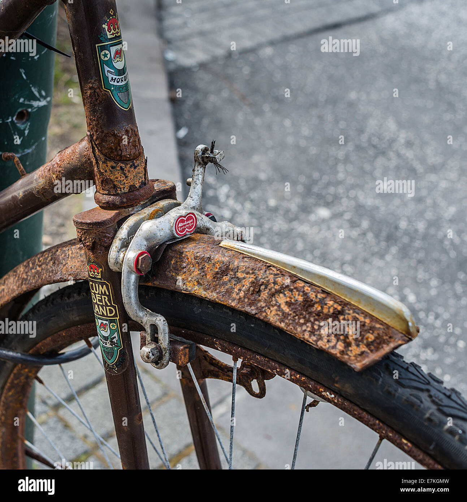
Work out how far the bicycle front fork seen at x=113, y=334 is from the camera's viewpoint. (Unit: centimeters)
About 56.9 cm
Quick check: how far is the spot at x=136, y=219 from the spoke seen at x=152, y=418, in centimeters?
About 18.0 cm
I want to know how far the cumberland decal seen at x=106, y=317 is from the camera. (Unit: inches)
About 22.2 in
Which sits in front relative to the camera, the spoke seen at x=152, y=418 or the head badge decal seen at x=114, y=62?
The head badge decal
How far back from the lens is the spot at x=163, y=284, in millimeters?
About 550 mm
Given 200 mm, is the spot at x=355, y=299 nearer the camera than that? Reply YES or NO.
NO
